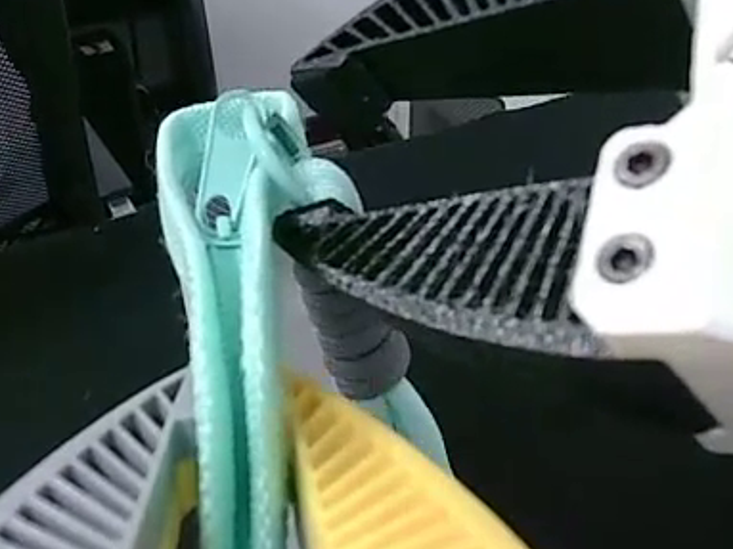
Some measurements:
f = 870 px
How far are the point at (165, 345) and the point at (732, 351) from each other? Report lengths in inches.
13 inches
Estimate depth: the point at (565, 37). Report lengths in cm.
13 centimetres
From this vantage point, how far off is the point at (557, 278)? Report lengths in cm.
10 centimetres
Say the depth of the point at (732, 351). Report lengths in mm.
82 millimetres
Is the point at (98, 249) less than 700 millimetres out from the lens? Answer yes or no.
yes
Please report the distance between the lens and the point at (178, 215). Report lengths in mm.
127 millimetres
